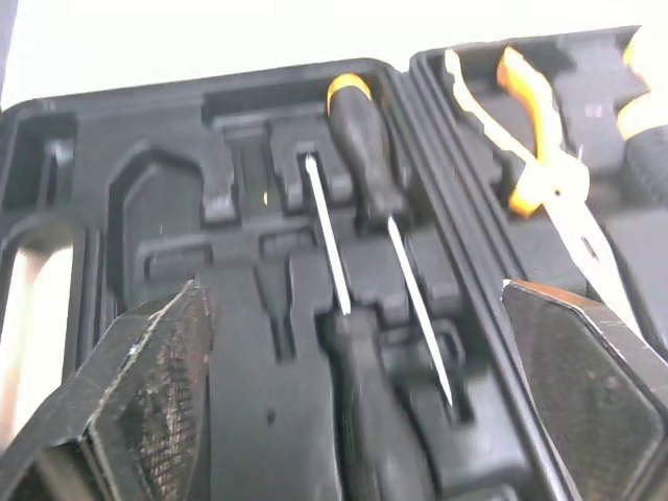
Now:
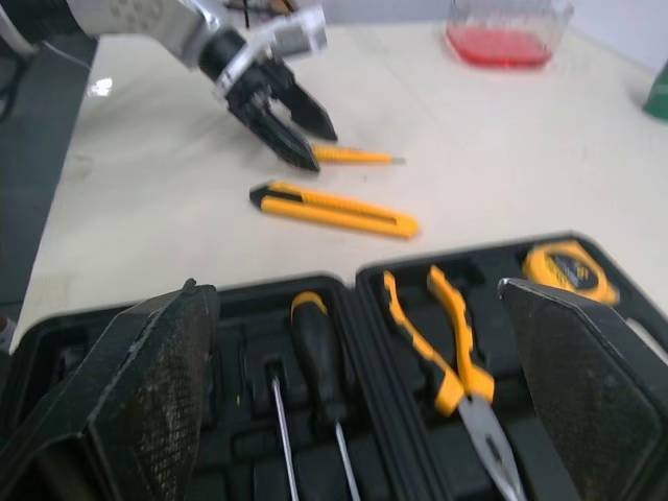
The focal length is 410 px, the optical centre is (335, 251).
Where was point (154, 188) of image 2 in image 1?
out of view
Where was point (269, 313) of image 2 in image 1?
[300, 105]
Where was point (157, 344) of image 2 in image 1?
on the gripper
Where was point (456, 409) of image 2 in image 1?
[541, 204]
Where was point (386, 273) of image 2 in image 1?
[449, 54]
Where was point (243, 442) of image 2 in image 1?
[275, 239]
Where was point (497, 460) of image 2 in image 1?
[592, 258]
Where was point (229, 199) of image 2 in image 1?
out of view
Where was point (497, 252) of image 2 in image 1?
[593, 34]
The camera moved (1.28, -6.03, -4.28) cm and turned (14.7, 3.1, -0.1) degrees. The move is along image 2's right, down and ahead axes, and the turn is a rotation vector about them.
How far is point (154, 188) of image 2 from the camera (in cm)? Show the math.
In image 1: out of view, so can't triangulate
Depth by eye: about 36.2 cm
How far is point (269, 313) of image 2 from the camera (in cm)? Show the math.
In image 1: (300, 105)
Lens distortion: small
Without the rotation = (300, 105) rotated by (-14.7, -3.1, 0.1) degrees = (280, 215)
Parallax in y = 215 - 313 = -98 px
Pixels from centre = 215 - 251 = -36 px
Depth = (focal length * move down - pixels from centre * move ahead) / parallax = (410 * (-6.03) - (-36) * (-4.28)) / (-98) = (-2472.3 - 154.08) / (-98) = -2626.38 / (-98) = 26.8 cm
